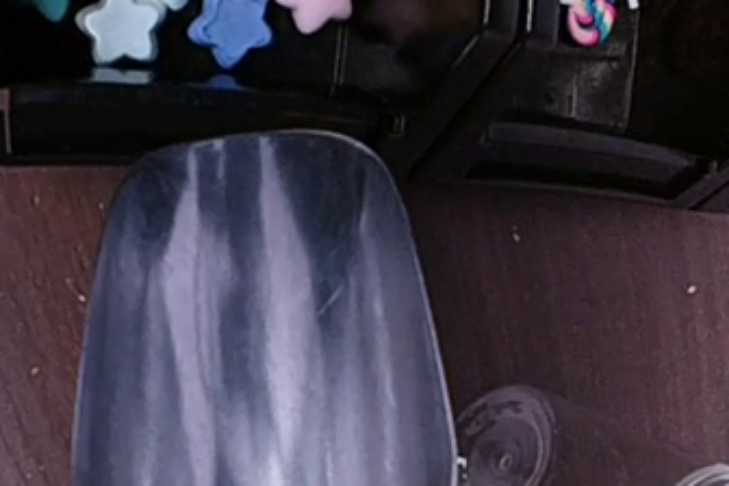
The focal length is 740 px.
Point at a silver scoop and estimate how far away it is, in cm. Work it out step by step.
Location: (267, 452)
Edges: (77, 478), (454, 463)
Span in pixels = √((454 − 77)² + (478 − 463)²) = 377 px
Actual span ≈ 5.6 cm
Depth = focal length × actual span / span in pixels = 740 × 5.6 / 377 = 11.0 cm
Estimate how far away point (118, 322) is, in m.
0.116
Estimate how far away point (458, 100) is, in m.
0.168
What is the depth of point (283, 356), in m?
0.114
